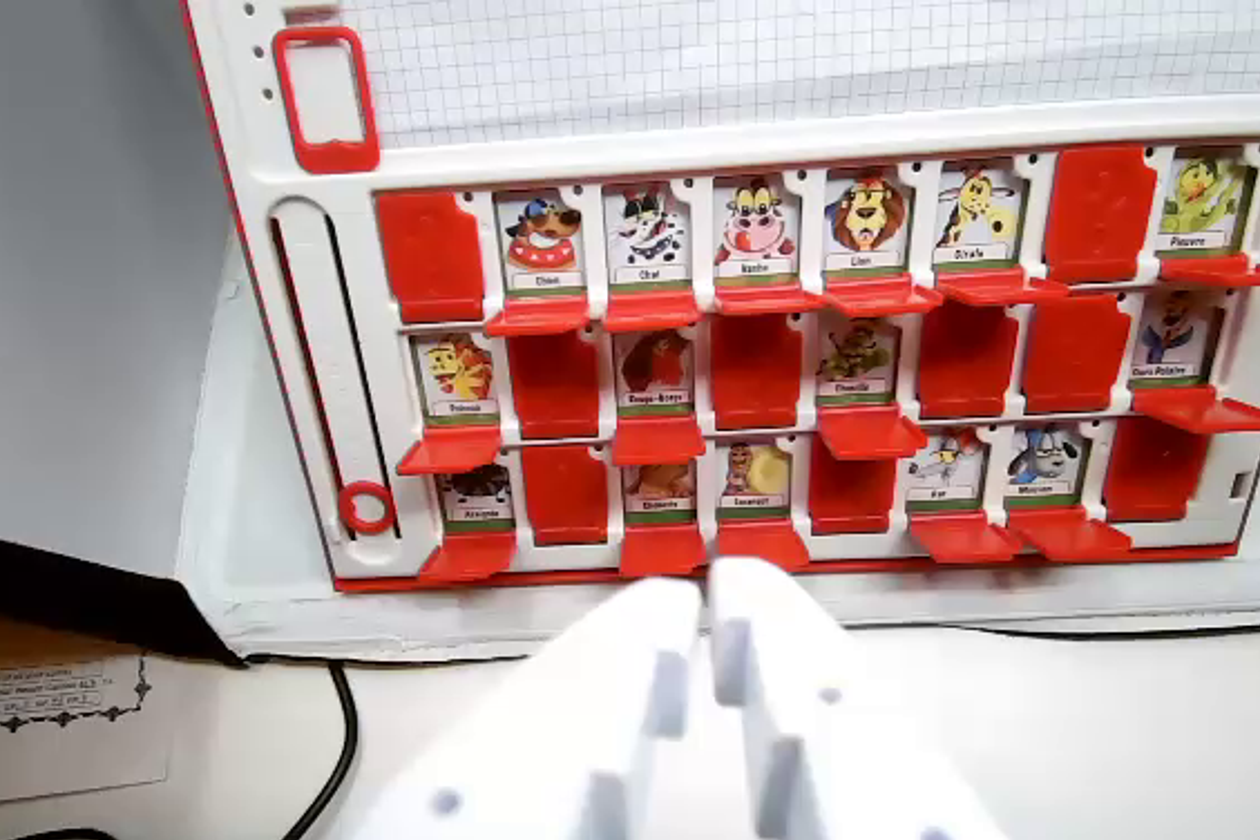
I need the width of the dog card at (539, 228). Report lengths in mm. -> about 24 mm
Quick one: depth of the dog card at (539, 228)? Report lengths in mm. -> about 229 mm
